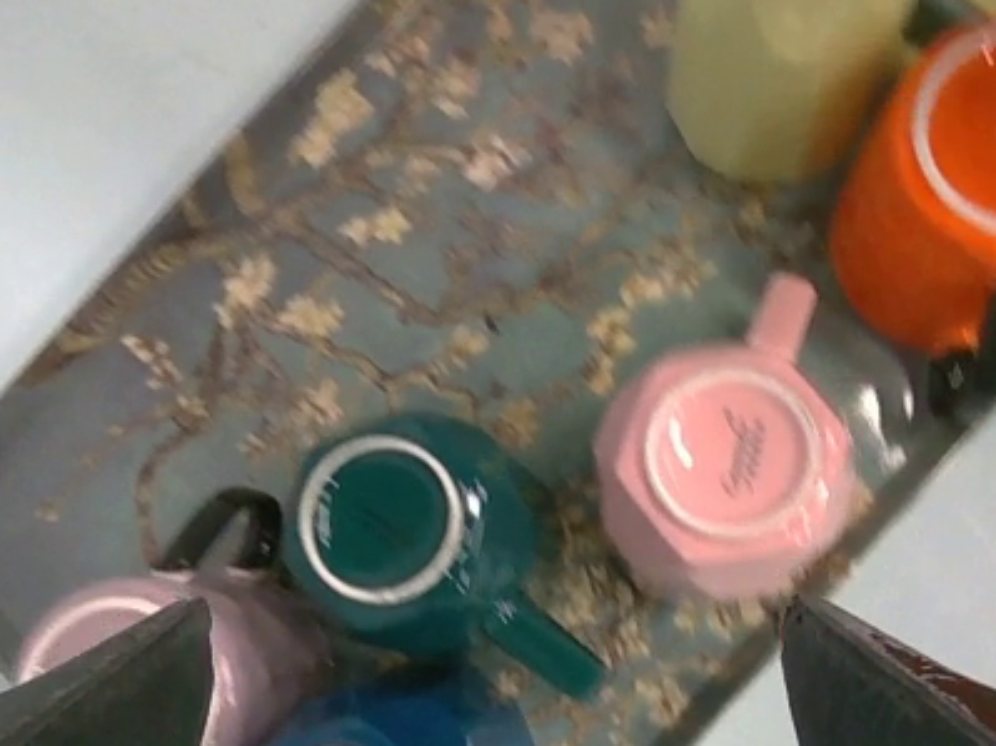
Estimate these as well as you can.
Query: Does nudging the pink mug at column 725, row 457 toward the left edge of the picture mean closing in on the handle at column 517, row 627 sideways?
Result: yes
Query: Suppose I flip the picture like a mirror. Where does the pink mug at column 725, row 457 land relative to the teal mug at column 418, row 532: left or right?
Result: left
Query: If the picture loses rows of pixels from its top, does the pink mug at column 725, row 457 outlast the handle?
Result: no
